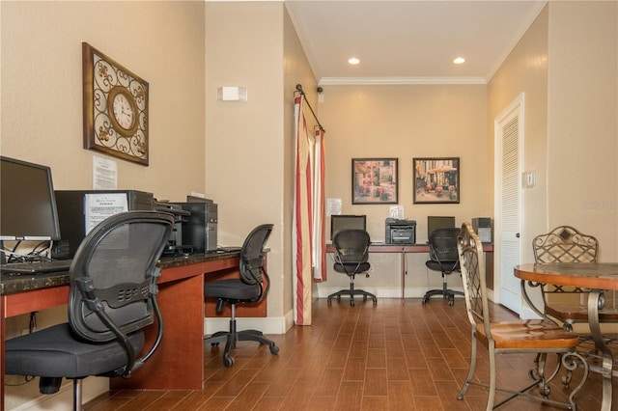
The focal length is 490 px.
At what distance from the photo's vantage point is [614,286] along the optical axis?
2240 mm

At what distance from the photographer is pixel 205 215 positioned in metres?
3.25

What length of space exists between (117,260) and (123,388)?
156cm

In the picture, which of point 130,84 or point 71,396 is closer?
point 71,396

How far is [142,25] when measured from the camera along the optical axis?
132 inches

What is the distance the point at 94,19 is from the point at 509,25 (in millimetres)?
4223

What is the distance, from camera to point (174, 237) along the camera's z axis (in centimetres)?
325

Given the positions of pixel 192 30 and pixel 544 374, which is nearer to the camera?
pixel 544 374

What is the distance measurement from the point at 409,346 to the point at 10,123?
316 cm

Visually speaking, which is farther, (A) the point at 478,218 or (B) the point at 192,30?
(A) the point at 478,218

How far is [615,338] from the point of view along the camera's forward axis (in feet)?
11.4

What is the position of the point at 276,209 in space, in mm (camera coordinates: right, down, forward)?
(-294, 39, 4488)

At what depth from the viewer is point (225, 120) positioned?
179 inches

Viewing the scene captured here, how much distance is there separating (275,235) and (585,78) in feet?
10.3

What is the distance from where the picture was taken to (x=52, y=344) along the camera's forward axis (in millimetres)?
1730

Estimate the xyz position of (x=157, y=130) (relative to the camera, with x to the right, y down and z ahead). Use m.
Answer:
(-1.10, -0.55, 3.61)

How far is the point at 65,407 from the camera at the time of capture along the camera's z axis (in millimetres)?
2539

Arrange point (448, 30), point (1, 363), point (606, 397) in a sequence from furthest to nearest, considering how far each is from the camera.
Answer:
point (448, 30)
point (606, 397)
point (1, 363)

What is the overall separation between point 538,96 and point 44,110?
4236mm

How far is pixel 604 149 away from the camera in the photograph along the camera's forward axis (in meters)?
4.41

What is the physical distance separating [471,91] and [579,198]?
306 centimetres

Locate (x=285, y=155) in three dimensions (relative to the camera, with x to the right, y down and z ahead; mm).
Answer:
(-220, -462, 4590)

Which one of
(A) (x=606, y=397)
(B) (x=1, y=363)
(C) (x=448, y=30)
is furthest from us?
(C) (x=448, y=30)
